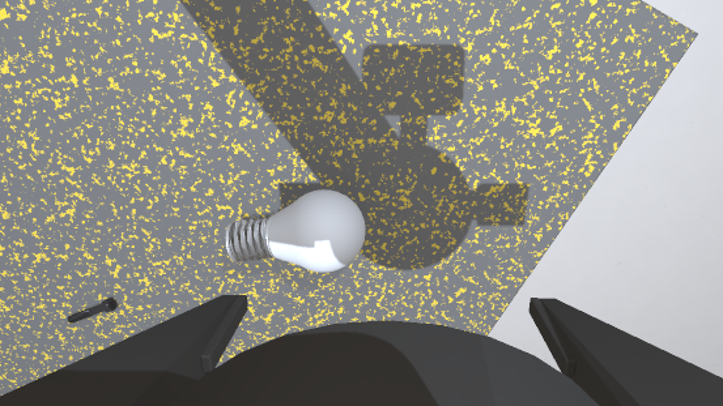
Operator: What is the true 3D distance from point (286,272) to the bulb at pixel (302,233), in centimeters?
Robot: 7 cm
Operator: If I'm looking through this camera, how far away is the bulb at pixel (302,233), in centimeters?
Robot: 24 cm
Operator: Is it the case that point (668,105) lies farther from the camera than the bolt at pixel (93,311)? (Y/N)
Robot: Y
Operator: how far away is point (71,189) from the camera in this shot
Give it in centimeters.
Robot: 29 cm
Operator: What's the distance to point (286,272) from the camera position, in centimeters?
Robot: 30 cm
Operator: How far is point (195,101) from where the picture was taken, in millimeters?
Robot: 261 mm
